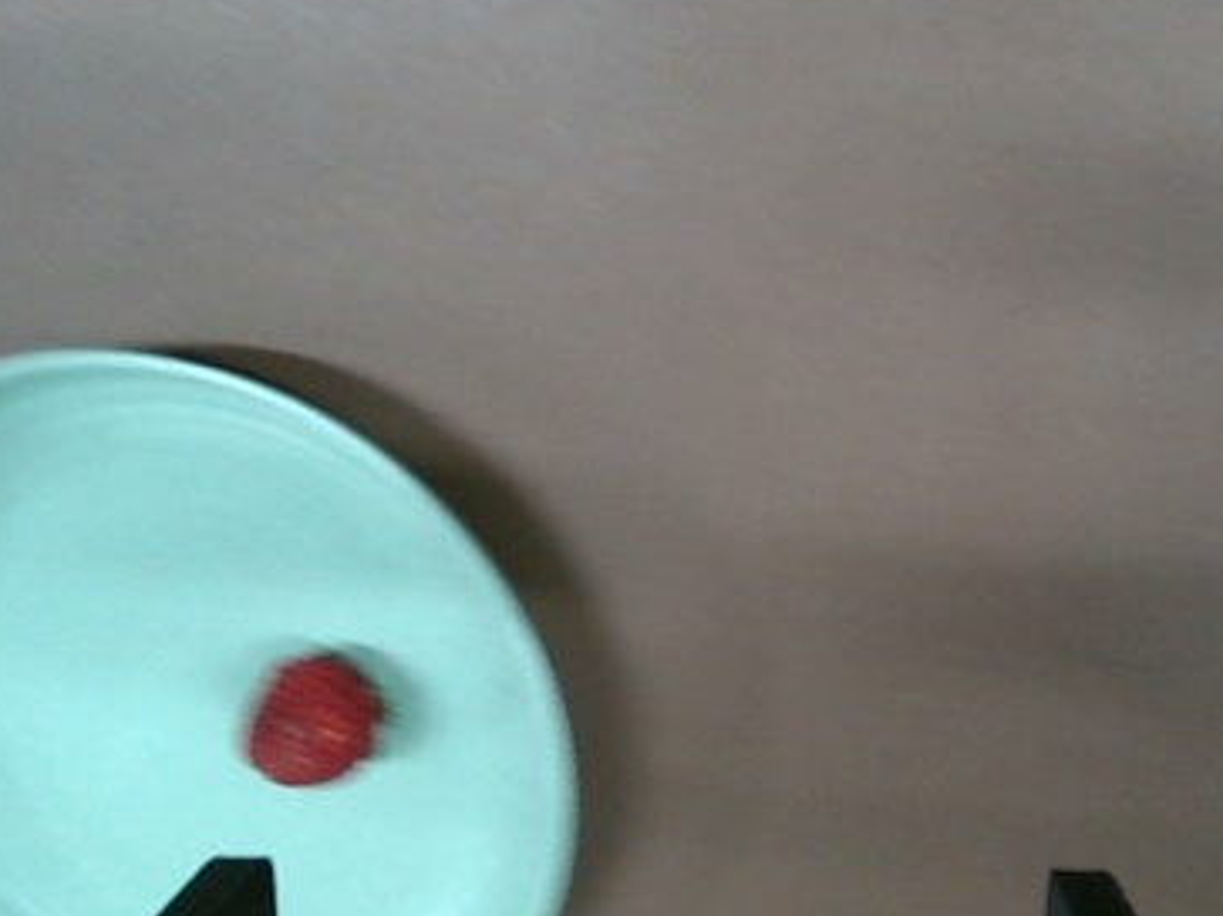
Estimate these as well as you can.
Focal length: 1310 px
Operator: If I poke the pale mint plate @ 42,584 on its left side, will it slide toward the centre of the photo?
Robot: yes
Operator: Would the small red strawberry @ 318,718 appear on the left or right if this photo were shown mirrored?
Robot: right
